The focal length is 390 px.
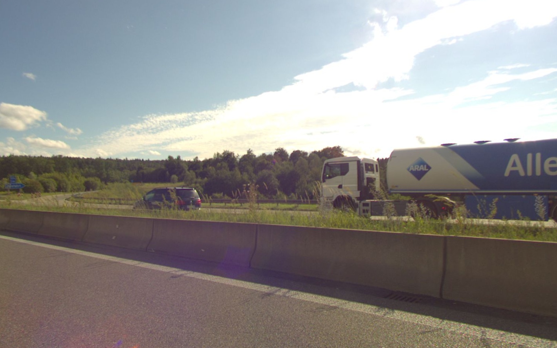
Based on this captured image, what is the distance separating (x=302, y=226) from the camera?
305 inches

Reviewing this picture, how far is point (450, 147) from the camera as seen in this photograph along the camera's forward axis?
16830 mm

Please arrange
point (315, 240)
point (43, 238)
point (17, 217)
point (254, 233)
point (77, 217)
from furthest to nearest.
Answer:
1. point (17, 217)
2. point (43, 238)
3. point (77, 217)
4. point (254, 233)
5. point (315, 240)

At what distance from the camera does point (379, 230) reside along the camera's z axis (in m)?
6.82

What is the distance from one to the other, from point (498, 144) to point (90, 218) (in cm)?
1499

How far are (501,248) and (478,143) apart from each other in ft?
39.8

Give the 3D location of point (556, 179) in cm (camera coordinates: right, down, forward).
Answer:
(948, 21, 1434)

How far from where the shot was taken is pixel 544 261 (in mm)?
5102

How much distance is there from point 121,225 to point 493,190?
43.3 ft

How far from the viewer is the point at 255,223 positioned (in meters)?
8.42

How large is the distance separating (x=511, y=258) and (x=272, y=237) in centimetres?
388

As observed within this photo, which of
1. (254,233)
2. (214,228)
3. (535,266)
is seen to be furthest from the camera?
(214,228)

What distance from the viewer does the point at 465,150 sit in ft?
53.4

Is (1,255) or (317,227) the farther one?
(1,255)

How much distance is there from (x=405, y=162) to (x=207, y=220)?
1168 cm

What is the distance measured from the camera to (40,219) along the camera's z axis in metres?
14.1

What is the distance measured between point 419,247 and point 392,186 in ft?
39.7

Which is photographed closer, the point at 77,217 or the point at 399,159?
the point at 77,217

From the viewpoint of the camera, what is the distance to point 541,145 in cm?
1481

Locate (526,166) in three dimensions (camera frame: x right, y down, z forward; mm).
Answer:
(8768, -245, 14804)

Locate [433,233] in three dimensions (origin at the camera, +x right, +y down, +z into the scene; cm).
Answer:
(249, 93, 654)

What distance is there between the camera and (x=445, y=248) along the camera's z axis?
18.9 feet

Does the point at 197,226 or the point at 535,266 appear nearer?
the point at 535,266
